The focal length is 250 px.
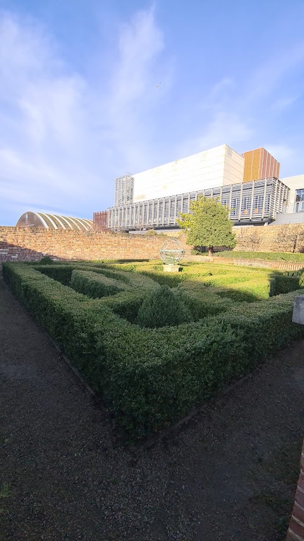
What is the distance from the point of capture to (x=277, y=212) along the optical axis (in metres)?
29.3

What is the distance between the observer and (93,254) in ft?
47.2

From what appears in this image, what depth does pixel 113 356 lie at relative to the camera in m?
2.34

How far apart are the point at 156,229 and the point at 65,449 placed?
38566mm

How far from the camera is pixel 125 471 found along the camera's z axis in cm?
200

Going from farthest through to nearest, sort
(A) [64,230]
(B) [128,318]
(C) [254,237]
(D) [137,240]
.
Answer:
(C) [254,237] > (D) [137,240] > (A) [64,230] > (B) [128,318]

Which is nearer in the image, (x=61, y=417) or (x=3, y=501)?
(x=3, y=501)

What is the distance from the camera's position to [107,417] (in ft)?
8.51

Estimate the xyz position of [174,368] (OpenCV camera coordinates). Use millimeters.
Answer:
(201, 873, 2230)

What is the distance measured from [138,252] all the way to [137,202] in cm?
2993

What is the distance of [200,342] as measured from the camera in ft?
8.15

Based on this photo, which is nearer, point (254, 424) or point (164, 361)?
point (164, 361)

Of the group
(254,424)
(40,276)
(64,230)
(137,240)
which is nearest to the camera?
(254,424)

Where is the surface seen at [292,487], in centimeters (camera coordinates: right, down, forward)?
(107, 165, 190)

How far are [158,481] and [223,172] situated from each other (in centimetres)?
3824

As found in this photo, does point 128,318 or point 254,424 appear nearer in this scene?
point 254,424

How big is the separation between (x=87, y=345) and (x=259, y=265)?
51.4ft

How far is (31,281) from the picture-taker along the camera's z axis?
5.91 metres

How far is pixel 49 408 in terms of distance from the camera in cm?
277

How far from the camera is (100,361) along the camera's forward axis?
259 cm

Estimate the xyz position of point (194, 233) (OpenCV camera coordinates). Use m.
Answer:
(3.08, -2.69, 18.22)

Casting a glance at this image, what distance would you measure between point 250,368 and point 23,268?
304 inches

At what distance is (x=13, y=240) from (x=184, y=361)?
464 inches
